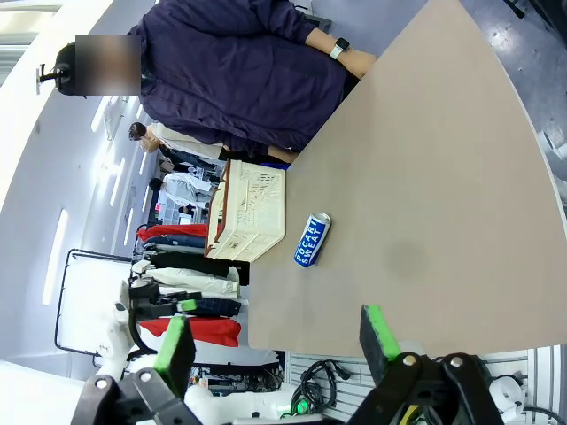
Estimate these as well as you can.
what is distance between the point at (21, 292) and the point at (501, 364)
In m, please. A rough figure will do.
approximately 3.4 metres

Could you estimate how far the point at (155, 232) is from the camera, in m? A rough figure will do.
approximately 2.3 metres

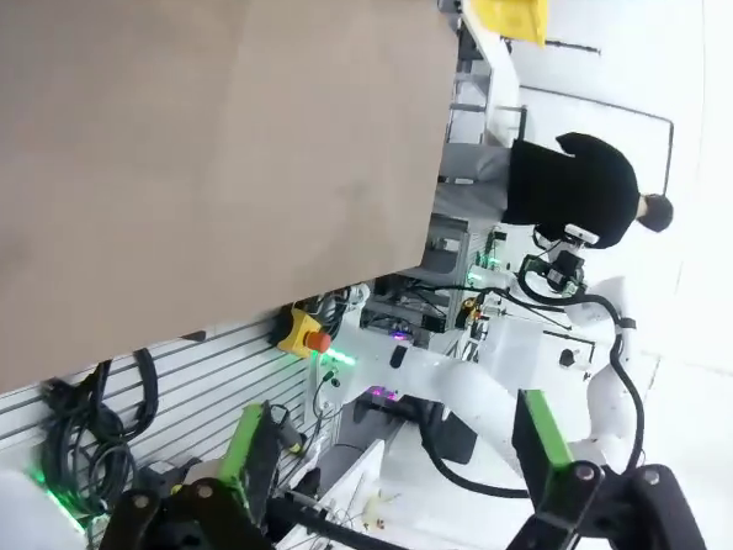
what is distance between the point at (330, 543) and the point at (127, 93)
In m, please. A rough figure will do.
approximately 1.2 metres

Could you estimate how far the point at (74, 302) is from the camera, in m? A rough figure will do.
approximately 0.3 metres

